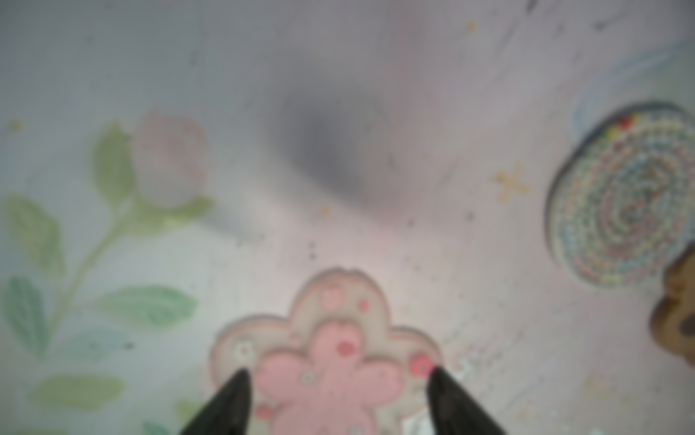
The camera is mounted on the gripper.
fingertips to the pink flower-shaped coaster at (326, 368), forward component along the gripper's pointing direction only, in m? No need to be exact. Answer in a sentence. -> The approach depth from the fingertips to the pink flower-shaped coaster at (326, 368) is about 0.05 m.
